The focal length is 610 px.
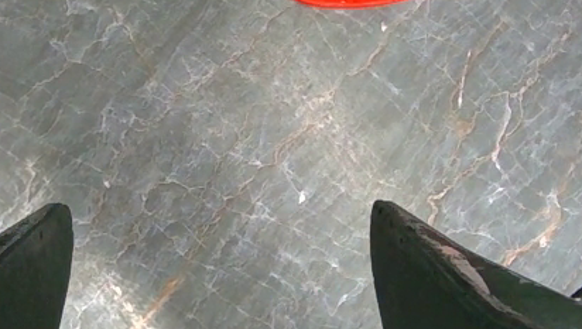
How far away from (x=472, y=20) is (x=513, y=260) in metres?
0.15

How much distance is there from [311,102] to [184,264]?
11.2 cm

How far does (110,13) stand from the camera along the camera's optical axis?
297 mm

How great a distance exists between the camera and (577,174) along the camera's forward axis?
15.67 inches

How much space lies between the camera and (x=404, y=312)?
0.409ft

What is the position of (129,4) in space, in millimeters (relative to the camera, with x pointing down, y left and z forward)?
(-81, 82, 300)

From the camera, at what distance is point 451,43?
360mm

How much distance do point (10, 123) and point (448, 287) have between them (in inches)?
9.95

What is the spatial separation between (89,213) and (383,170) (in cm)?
16.5

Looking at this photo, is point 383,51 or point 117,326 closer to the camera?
point 117,326

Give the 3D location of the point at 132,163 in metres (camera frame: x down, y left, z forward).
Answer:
(-0.001, 0.083, 0.310)

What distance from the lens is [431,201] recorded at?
1.208ft

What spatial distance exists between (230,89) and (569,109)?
0.21 metres

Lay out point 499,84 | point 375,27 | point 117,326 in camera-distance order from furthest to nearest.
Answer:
point 499,84
point 375,27
point 117,326

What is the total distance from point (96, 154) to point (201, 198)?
60mm

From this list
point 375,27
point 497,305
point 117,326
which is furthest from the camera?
point 375,27

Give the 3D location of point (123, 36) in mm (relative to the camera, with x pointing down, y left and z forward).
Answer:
(-65, 85, 301)

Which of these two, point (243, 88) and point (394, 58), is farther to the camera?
point (394, 58)

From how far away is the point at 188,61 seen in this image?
0.31m

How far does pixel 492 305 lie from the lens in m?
0.09

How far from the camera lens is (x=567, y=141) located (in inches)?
15.46

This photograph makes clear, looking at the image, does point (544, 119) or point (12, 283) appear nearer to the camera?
point (12, 283)

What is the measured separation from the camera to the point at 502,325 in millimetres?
83
